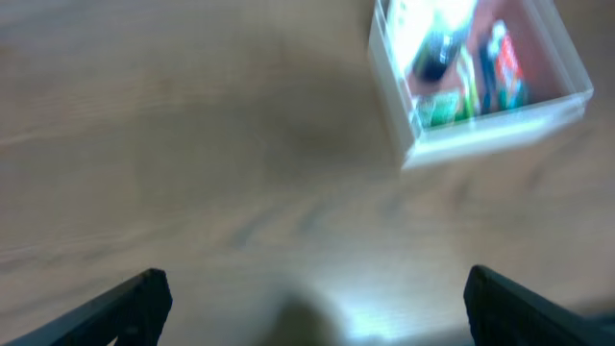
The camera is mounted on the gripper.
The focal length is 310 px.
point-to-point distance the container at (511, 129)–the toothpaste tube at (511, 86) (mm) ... 100
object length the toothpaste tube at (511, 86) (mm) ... 124
